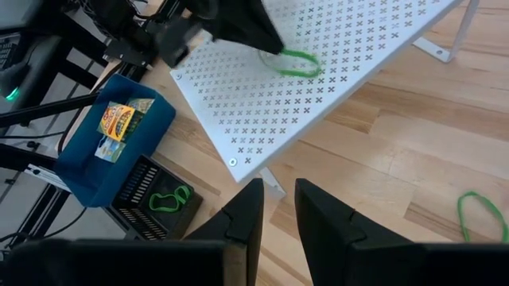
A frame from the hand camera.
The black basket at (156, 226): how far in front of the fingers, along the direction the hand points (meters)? 0.284 meters
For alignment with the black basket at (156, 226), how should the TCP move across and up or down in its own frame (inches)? 7.3 inches to the left and 9.5 inches down
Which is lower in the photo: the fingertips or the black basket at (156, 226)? the black basket at (156, 226)
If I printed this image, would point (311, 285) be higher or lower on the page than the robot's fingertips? lower
